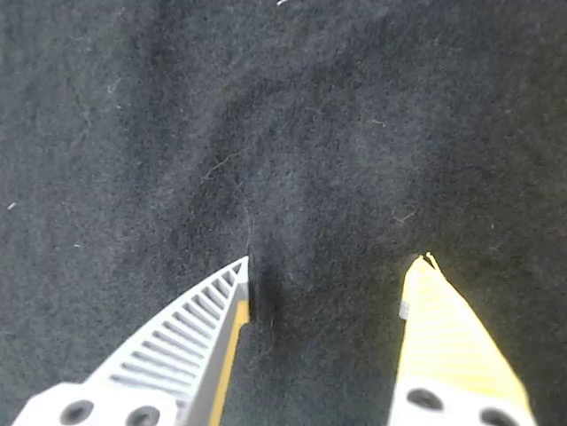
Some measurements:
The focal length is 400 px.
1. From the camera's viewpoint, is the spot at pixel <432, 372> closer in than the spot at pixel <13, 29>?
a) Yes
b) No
a
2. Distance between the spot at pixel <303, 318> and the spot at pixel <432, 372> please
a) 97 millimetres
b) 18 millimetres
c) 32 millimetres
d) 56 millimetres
d
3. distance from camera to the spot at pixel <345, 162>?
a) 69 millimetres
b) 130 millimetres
b
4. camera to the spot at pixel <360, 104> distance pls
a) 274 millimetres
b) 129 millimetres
b
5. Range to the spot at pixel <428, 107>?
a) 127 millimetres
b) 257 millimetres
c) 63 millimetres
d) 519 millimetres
a
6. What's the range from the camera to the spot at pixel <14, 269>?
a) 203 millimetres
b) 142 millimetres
b
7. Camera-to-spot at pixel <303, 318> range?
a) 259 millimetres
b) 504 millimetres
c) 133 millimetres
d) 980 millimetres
c
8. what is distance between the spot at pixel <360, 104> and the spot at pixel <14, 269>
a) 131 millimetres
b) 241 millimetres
a
